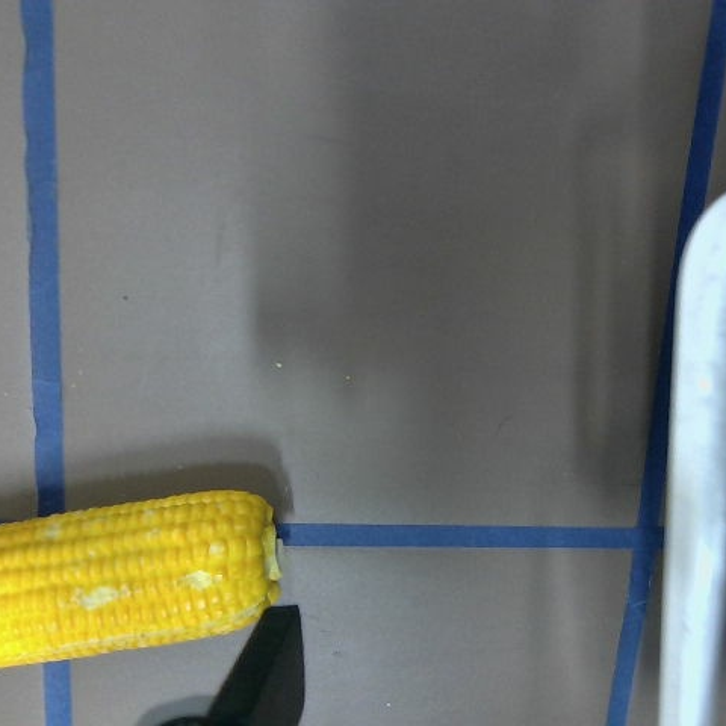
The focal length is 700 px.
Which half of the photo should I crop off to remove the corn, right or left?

left

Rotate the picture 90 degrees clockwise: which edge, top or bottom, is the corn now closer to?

top

